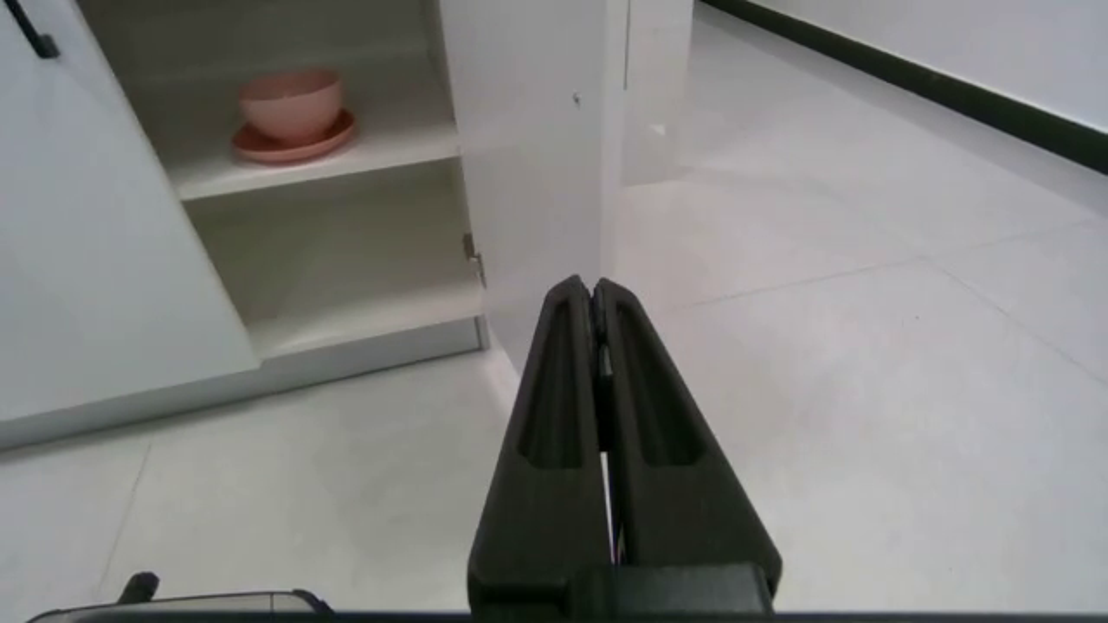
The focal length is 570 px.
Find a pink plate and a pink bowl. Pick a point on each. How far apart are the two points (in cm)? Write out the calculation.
Pink plate: pixel (264, 149), depth ≈ 73.2 cm
Pink bowl: pixel (289, 102), depth ≈ 70.7 cm
Offset in the image plane ≈ 6.9 cm
Depth offset = 73.2 − 70.7 = 2.5 cm
Straight-line distance = √(offset in the image plane² + depth offset²) = √(6.9² + 2.5²) = 7.3 cm
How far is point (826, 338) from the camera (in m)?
0.999
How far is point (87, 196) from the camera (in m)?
0.662
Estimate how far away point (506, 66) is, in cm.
49.7
